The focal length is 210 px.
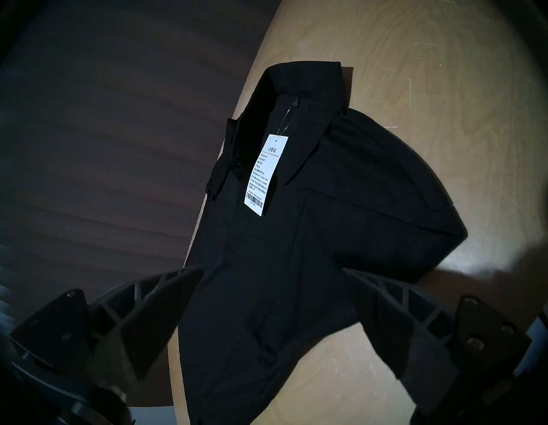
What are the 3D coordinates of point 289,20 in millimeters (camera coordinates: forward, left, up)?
(344, -35, 361)

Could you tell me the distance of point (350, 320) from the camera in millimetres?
141

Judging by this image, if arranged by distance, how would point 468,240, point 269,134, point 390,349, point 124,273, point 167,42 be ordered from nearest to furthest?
point 390,349, point 468,240, point 269,134, point 167,42, point 124,273

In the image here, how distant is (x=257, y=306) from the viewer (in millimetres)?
232

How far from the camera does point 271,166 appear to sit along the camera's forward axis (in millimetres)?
265

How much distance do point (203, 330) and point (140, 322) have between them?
1.369 feet

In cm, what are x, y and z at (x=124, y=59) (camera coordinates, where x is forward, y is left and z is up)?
(71.6, 60.9, 63.0)

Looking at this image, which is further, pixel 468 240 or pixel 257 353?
pixel 257 353

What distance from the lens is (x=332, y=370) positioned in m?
0.149

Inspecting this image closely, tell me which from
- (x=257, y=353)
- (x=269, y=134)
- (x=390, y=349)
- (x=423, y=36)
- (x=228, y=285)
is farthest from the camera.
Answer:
(x=228, y=285)

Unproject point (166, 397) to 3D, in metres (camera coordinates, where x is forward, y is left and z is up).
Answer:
(1.763, 1.093, -1.946)

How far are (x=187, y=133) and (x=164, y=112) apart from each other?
13.8 cm

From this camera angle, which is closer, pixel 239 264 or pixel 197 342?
pixel 239 264

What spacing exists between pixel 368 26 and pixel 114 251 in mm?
1447

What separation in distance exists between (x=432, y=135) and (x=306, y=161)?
0.122 metres

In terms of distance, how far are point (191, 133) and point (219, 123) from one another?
145mm

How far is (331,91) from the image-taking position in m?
0.195

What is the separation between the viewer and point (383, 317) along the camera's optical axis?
72 millimetres

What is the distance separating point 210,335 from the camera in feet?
1.216

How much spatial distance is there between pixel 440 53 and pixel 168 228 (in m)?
1.306

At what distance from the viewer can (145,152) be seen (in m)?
0.956

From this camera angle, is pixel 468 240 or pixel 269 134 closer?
pixel 468 240

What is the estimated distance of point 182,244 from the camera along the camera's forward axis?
4.134ft
